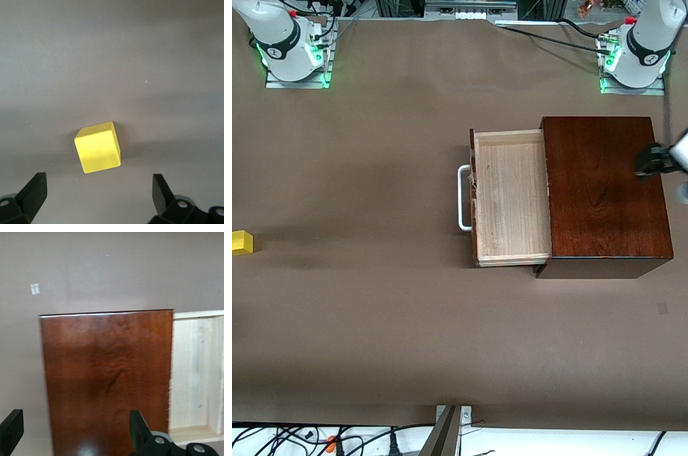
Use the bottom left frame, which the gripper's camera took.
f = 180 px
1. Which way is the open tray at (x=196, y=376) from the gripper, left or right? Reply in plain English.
Right, no doubt.
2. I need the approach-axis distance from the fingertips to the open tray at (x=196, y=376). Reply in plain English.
Still 11.6 inches.
